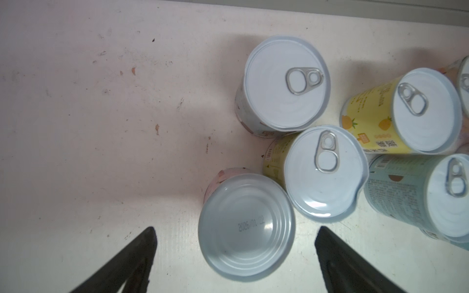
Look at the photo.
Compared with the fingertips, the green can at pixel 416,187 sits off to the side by 0.17 meters right.
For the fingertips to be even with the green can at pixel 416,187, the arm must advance 0.06 meters.
